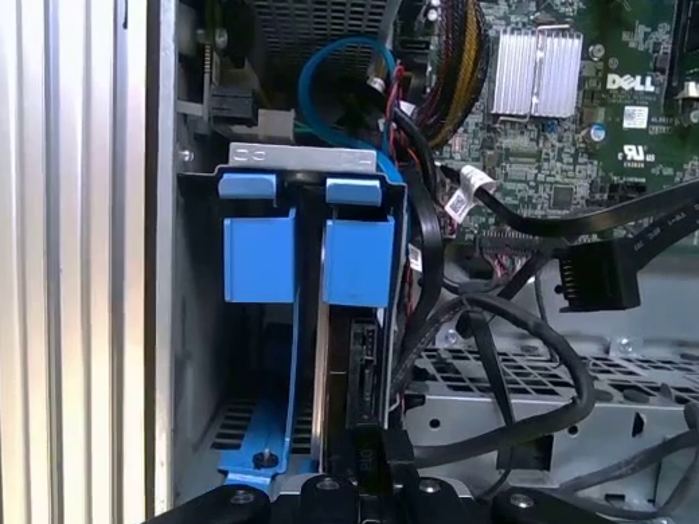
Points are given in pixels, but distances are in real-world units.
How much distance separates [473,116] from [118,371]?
0.26m

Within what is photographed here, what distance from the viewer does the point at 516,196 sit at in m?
0.30

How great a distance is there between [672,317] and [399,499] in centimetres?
27.9

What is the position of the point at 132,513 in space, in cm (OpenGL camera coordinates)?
(-13.9, -16.1, -32.5)

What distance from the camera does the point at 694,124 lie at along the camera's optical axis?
301mm

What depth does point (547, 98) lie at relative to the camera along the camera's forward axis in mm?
290

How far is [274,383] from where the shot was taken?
28.9cm

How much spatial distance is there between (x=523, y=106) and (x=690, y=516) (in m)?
0.20

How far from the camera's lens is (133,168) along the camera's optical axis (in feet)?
1.01

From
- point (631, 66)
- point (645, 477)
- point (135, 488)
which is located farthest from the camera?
point (135, 488)

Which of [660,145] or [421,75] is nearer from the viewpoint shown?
[421,75]

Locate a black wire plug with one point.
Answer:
(366, 454)

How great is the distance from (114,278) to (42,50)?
13.7cm

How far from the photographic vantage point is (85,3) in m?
0.30

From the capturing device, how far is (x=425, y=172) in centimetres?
22.3

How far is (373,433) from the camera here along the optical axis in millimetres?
151

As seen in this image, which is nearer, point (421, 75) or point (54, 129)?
point (421, 75)

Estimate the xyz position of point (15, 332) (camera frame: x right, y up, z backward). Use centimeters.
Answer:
(-20.3, -4.3, -31.0)
